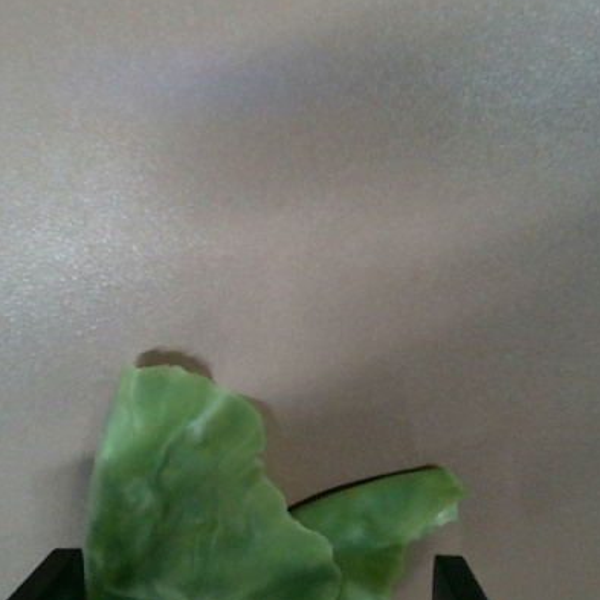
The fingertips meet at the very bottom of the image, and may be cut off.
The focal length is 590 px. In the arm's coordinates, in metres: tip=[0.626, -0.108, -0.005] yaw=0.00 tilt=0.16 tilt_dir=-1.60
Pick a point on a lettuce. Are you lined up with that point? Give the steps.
Lettuce: at (214, 558)
Where the gripper would land: (259, 582)
Error right in the picture ≈ -0.008 m
Error up in the picture ≈ 0.022 m
Picture right, in the arm's axes = (cos(yaw), sin(yaw)) = (cos(0.00), sin(0.00)) = (1.000, 0.000)
Picture up, in the arm's axes = (-sin(yaw), cos(yaw)) = (0.000, 1.000)
Move = error right × picture right + error up × picture up = -0.008 × (1.000, 0.000) + 0.022 × (0.000, 1.000) = (-0.008, 0.022) m
New position = tip + move = (0.626, -0.108) + (-0.008, 0.022) = (0.618, -0.086) m
Length of the move = √((-0.008)² + 0.022²) = 0.023 m
Lined up (within 0.02 m)? 0.023 ≥ 0.02, so no
